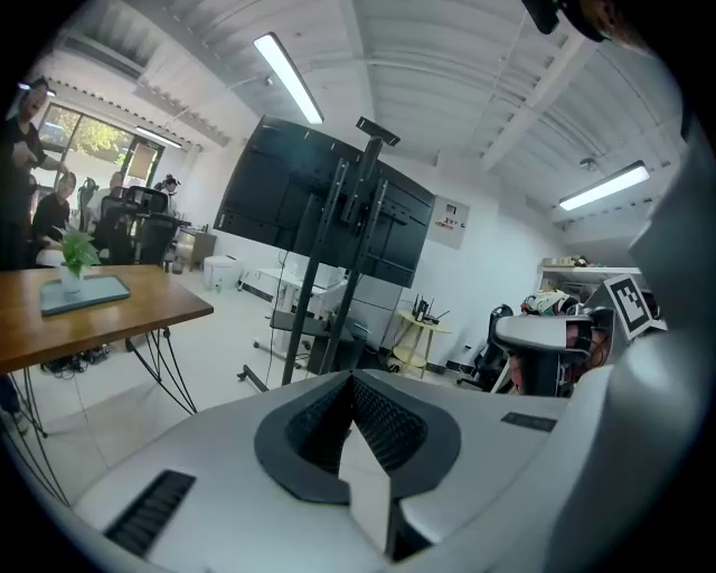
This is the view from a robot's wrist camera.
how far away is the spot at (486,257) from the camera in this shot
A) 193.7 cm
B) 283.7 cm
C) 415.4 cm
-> A) 193.7 cm
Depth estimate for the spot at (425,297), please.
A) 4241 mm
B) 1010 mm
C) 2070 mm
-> C) 2070 mm
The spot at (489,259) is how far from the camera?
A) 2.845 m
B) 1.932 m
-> B) 1.932 m
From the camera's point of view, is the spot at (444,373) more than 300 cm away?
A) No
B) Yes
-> A) No
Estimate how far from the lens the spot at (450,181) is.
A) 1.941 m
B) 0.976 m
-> A) 1.941 m
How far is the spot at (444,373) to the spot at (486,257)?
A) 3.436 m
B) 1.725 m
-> B) 1.725 m
